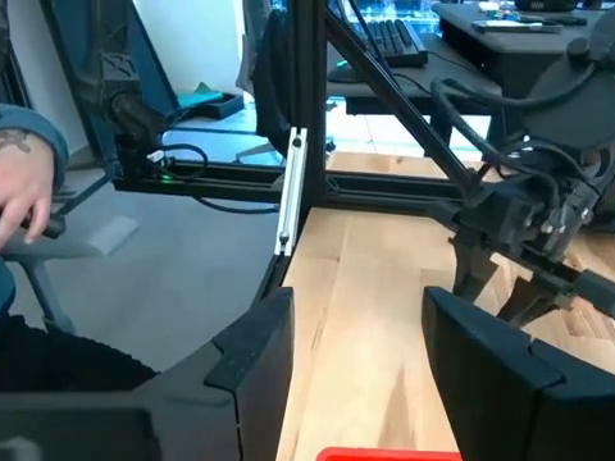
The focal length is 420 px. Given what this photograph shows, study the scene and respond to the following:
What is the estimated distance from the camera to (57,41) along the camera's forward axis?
7.020ft

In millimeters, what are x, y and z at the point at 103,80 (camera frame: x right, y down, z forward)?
(-245, -181, 506)

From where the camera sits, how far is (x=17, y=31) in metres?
2.061

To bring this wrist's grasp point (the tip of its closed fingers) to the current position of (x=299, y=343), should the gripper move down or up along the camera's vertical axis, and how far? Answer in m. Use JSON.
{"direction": "down", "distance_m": 0.082}

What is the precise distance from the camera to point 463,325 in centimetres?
7.9

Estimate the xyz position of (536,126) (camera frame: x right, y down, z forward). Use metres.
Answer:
(0.155, -0.071, 0.273)

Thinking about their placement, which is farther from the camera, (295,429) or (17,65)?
(17,65)

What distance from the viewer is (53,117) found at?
235.7 cm

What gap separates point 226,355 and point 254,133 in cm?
279.0

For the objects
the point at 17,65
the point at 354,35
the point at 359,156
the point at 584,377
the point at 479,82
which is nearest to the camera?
the point at 584,377

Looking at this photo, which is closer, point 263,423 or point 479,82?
point 263,423

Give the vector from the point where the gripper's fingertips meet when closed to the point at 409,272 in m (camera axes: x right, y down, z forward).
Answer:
(0.095, 0.026, 0.335)

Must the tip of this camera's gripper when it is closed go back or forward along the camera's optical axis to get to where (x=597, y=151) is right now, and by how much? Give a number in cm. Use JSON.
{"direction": "forward", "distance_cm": 15.4}

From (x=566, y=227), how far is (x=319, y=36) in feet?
0.997

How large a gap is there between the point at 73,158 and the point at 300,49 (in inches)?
100.31

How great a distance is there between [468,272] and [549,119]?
0.461 feet

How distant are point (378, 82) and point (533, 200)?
9.21 inches

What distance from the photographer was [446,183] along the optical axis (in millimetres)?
553

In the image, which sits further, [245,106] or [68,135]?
[245,106]

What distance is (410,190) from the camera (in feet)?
1.839

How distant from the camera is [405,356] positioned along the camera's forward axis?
1.154 ft

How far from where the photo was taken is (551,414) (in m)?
0.054

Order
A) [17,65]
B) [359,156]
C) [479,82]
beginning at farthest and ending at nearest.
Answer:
1. [17,65]
2. [479,82]
3. [359,156]

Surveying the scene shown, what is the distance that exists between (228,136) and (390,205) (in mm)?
2368

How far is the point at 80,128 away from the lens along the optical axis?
250.7cm

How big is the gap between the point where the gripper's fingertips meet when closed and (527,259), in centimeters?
25.1

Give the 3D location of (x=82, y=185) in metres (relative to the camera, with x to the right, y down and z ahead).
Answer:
(-1.233, -0.250, 2.328)
